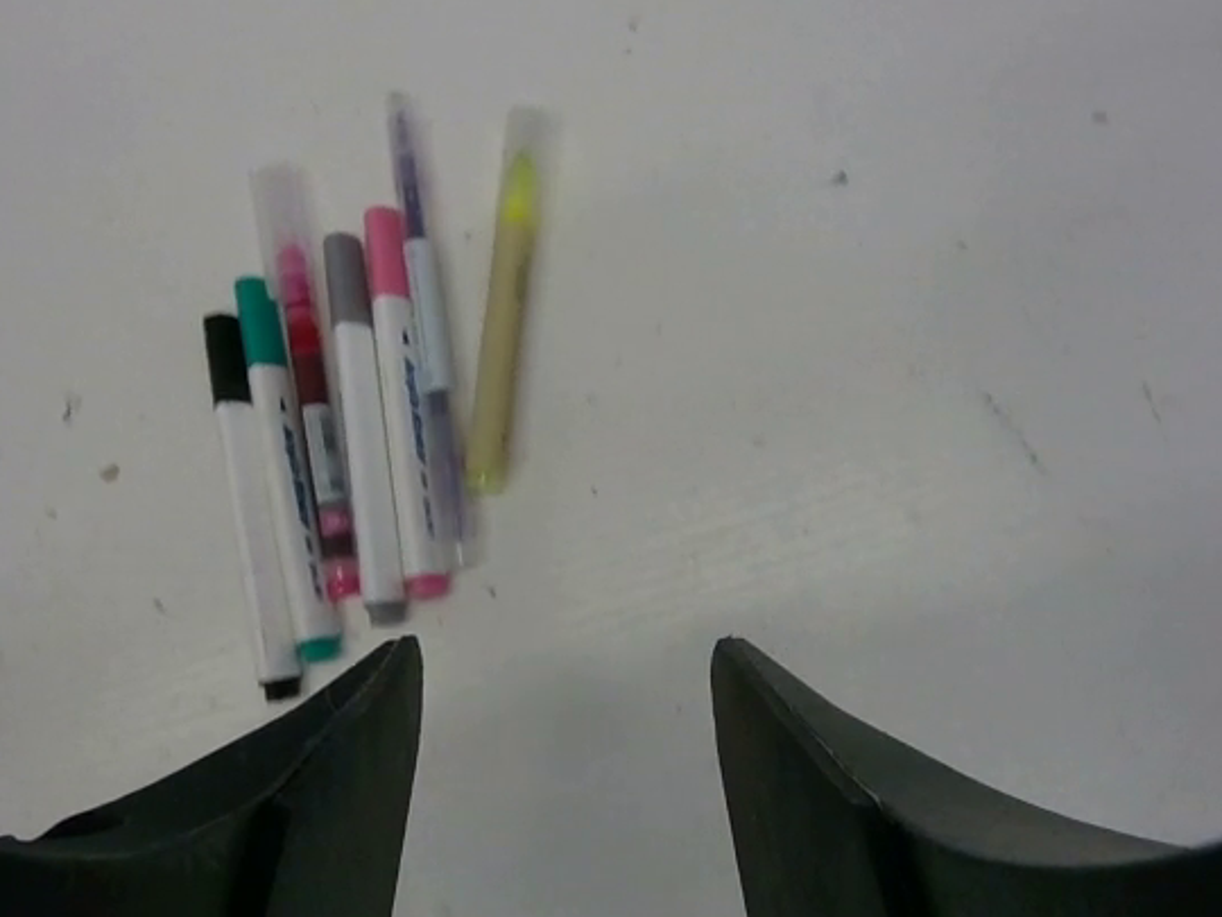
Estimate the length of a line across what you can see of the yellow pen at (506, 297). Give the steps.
Real size ≈ 12.4 cm
Edges: (482, 493), (530, 109)
Size in pixels = √((530 − 482)² + (493 − 109)²) = 387 px
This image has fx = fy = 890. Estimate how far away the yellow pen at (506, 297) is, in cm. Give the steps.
Depth = focal length × real size / size in pixels = 890 × 12.4 / 387 = 28.5 cm
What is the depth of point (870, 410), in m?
0.26
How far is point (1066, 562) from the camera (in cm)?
24.6
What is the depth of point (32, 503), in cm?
28.8
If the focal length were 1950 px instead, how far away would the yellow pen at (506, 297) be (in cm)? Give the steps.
Depth = focal length × real size / size in pixels = 1950 × 12.4 / 387 = 62.5 cm
